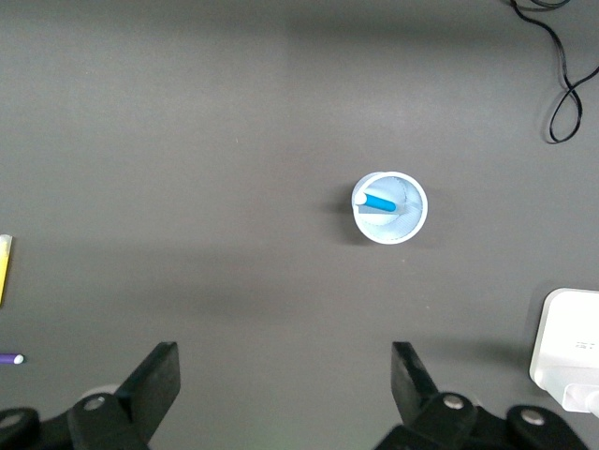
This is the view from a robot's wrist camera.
Q: distance between point (134,337) and the blue marker @ (377,201)?
45.6 cm
Which one is less deep in the scene, the blue marker @ (377,201) or point (257,412)?
The blue marker @ (377,201)
what is distance of point (540,132) to the camera
50.7 cm
How far off is point (433,244) from point (114,116)?
51.3 cm
